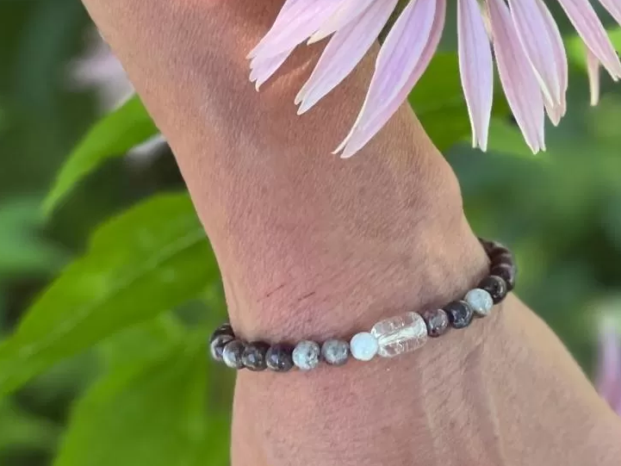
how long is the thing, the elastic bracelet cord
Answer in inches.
2.4 inches
